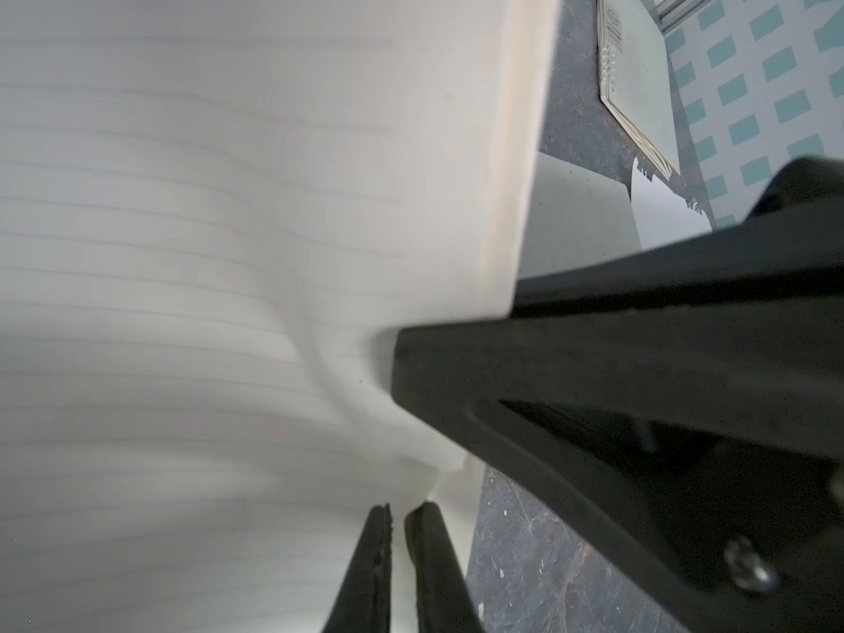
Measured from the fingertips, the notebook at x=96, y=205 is 12 cm away.
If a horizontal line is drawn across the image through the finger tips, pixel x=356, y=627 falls below it.
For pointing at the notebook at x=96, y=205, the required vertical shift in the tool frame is up.
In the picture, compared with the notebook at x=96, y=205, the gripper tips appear lower.
